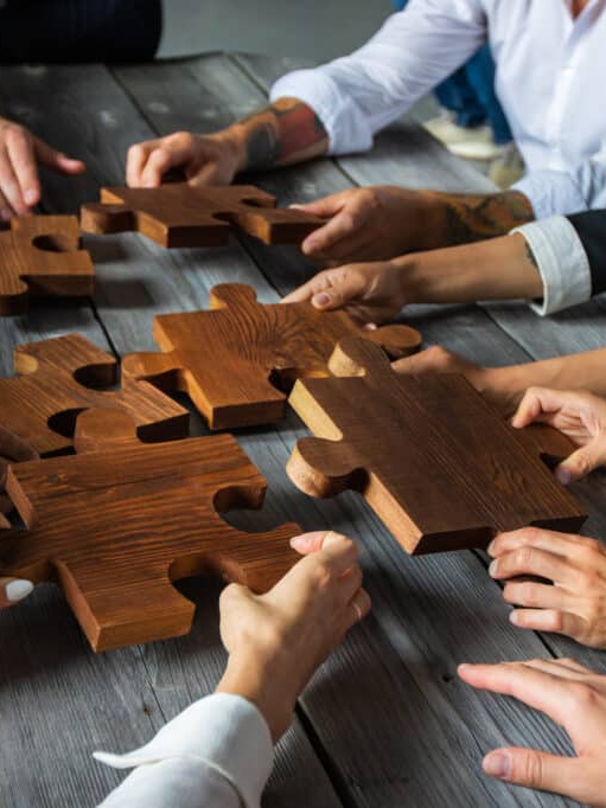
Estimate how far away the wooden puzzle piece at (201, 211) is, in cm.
167.0
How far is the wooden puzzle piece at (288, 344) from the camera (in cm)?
138.4
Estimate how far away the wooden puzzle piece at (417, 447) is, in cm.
119.9
